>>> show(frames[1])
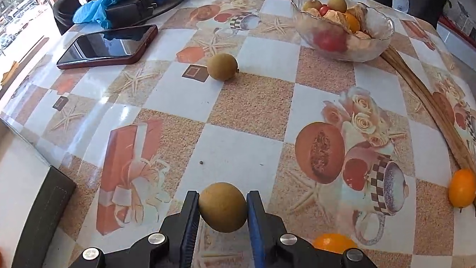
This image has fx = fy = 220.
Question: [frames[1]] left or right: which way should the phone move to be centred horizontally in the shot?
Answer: Right

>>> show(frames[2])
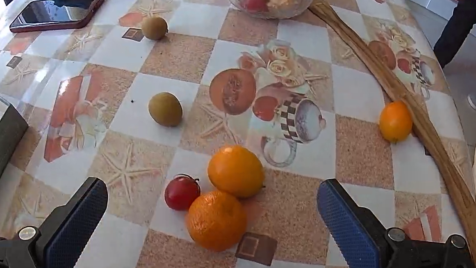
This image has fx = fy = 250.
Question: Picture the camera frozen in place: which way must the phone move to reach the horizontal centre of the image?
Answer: Right

